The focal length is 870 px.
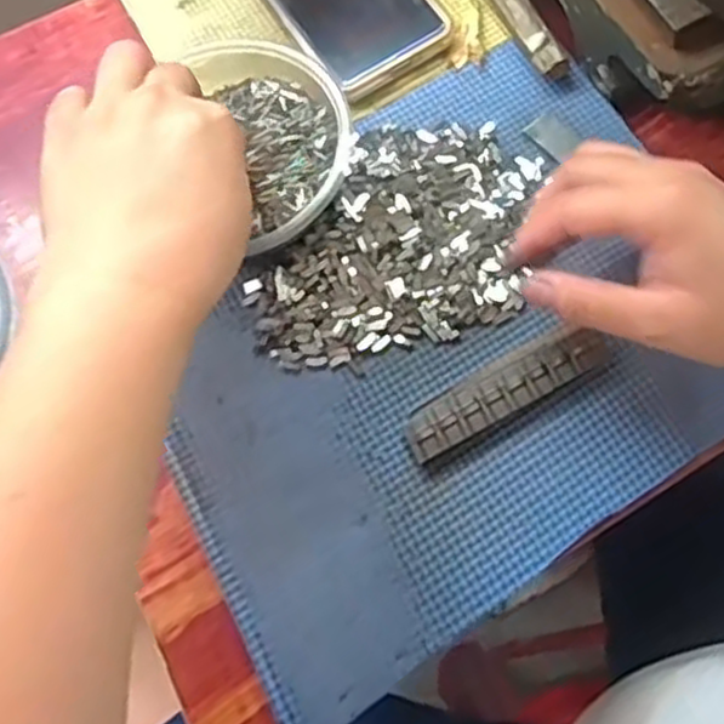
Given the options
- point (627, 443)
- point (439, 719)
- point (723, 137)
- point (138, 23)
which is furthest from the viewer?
point (439, 719)

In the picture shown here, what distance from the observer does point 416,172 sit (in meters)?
0.424

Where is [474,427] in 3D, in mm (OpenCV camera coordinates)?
(51, 27, 390)

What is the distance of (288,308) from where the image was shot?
1.369ft

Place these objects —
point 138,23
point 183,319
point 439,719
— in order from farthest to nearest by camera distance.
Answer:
point 439,719, point 138,23, point 183,319

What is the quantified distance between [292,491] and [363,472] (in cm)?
3.2

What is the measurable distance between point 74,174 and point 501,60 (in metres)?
0.232

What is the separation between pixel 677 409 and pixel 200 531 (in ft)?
0.710

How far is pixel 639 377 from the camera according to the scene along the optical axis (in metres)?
0.391

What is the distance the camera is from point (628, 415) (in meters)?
0.390

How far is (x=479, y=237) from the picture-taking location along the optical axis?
41.2 cm

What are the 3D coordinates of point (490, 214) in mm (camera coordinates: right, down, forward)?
(63, -73, 414)

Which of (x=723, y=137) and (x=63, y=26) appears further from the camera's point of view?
(x=63, y=26)

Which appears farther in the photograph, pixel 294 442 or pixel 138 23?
pixel 138 23

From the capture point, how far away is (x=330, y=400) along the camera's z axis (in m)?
0.412

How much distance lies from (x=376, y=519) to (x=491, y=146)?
18.9 centimetres

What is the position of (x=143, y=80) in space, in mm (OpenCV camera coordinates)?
(-88, -116, 353)

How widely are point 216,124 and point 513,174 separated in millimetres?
153

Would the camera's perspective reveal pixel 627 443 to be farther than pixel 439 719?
No

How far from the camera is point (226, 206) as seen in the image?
34.0 centimetres

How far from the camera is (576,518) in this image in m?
0.386

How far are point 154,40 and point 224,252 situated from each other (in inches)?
8.33

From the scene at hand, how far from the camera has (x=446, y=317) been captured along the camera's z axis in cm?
41.2
